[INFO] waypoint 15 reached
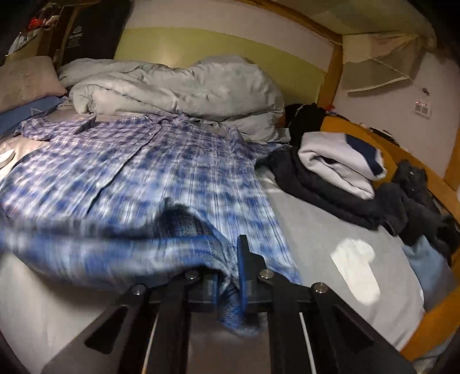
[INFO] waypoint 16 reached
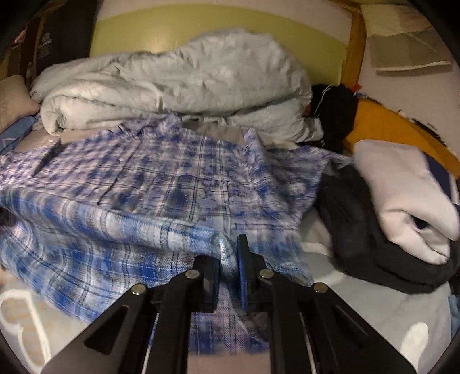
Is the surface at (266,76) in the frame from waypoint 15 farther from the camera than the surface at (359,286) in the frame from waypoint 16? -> yes
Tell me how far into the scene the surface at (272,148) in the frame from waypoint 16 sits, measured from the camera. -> about 38.4 cm
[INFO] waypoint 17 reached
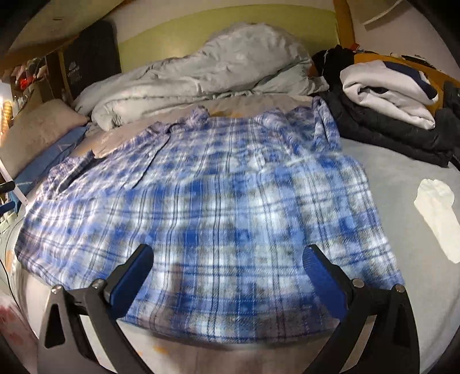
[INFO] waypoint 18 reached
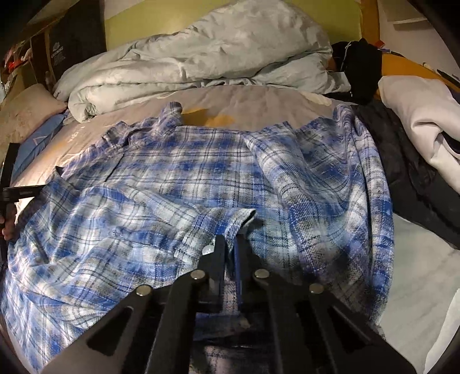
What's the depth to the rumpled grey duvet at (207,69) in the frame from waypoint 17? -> about 50.0 cm
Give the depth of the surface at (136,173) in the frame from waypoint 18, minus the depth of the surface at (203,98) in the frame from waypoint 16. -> -28.5 cm
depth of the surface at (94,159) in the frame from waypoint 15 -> about 28.3 cm
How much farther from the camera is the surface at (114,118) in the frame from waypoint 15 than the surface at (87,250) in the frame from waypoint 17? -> 41.5 cm
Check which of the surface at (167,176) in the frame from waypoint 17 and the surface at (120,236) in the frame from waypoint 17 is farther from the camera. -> the surface at (167,176) in the frame from waypoint 17
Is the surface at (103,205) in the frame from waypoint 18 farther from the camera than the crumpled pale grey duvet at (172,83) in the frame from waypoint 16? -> no
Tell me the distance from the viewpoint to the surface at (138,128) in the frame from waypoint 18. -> about 30.3 cm
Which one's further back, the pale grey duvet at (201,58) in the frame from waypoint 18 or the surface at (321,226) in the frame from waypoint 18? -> the pale grey duvet at (201,58) in the frame from waypoint 18
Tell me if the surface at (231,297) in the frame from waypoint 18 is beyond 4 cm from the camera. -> yes
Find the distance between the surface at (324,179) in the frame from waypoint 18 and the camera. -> about 16.2 cm
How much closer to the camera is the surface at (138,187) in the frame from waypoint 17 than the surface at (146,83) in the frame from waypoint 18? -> 21.7 cm
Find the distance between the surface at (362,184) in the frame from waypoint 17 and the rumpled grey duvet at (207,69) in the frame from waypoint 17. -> about 60.2 cm
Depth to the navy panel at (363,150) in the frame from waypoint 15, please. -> about 29.9 cm
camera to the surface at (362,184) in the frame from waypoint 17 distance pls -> about 12.1 cm
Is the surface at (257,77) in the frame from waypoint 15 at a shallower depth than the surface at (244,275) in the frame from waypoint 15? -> no
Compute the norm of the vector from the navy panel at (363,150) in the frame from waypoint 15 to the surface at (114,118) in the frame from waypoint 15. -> about 83.4 cm
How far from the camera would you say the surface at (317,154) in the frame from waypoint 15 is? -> about 33.9 cm
